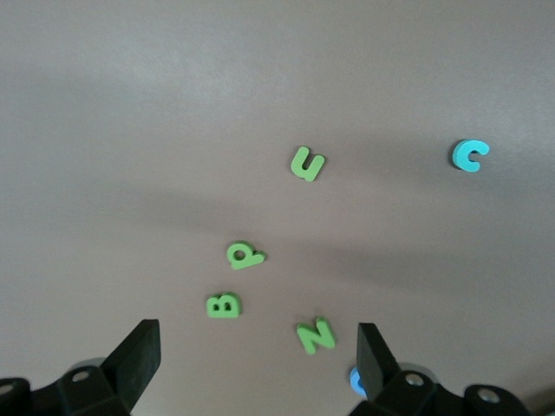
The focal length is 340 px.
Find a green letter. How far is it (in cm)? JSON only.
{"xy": [321, 335], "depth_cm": 32.6}
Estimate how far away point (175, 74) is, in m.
0.28
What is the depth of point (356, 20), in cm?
25.4
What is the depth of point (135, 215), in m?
0.32
